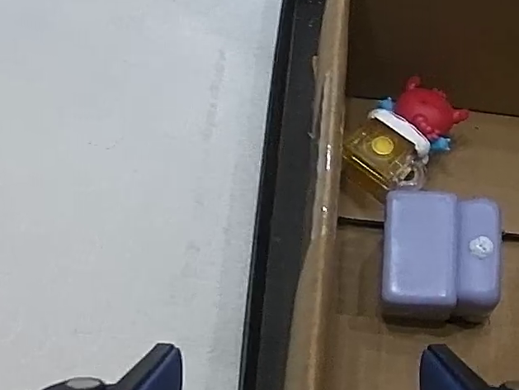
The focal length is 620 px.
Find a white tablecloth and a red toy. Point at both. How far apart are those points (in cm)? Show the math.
White tablecloth: pixel (19, 31), depth: about 31.1 cm
Red toy: pixel (424, 110), depth: about 24.6 cm
Gap across the image: about 21.8 cm
Depth gap = 31.1 - 24.6 = 6.5 cm
Straight-line distance = sqrt(gap across the image^2 + depth gap^2) = sqrt(21.8^2 + 6.5^2) = 22.7 cm
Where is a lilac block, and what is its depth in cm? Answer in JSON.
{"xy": [438, 257], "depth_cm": 20.1}
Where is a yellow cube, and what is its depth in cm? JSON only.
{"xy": [378, 156], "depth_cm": 23.5}
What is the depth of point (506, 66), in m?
0.249
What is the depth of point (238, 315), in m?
0.234
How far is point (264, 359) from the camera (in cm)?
21.8
